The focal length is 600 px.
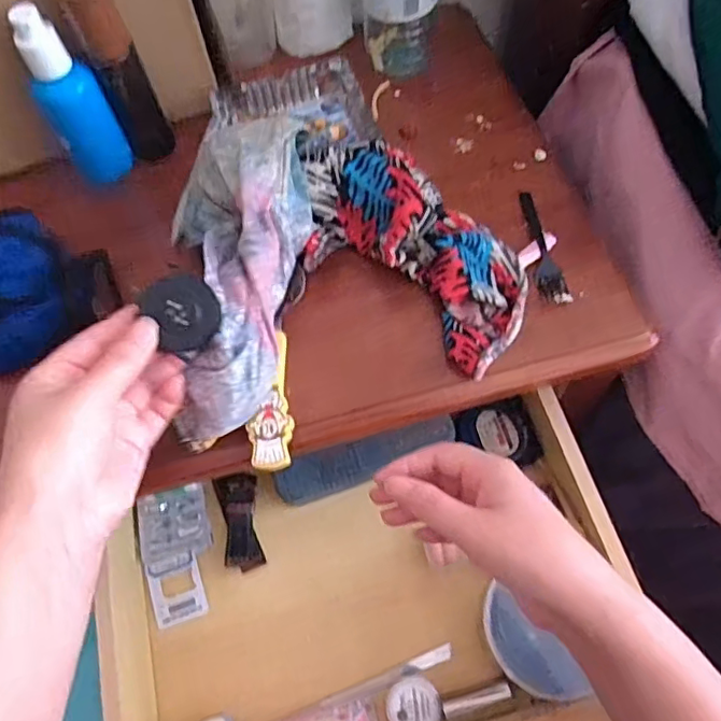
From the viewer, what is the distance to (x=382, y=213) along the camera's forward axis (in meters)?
0.423

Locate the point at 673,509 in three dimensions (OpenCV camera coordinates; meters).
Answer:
(0.291, 0.139, 0.563)

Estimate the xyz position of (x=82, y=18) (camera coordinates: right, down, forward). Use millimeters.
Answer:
(-190, -234, 413)

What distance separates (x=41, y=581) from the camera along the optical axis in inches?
10.73

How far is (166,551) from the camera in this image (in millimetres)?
507

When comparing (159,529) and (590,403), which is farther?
(590,403)

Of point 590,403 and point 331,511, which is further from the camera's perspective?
point 590,403

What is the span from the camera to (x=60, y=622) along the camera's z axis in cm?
27.9

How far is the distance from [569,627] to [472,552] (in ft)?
0.187

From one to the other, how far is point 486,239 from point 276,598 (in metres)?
0.332

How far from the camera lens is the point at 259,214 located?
393 mm

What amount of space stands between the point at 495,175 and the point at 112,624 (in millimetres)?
447

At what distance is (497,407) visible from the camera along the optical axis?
1.709 feet

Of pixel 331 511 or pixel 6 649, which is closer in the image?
pixel 6 649

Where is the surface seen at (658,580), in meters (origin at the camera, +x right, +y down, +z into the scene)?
(0.292, 0.216, 0.593)

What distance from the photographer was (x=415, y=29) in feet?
1.679

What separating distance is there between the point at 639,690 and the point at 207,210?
0.389 m

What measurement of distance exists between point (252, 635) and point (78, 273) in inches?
12.35

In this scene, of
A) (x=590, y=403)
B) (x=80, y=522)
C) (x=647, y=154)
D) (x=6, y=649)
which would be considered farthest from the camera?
(x=590, y=403)

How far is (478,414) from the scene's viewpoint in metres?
0.527

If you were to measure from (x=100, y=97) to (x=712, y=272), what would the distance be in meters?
0.480

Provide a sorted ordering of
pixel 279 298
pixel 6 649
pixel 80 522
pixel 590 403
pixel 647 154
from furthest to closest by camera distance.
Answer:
1. pixel 590 403
2. pixel 647 154
3. pixel 279 298
4. pixel 80 522
5. pixel 6 649

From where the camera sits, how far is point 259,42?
568 mm
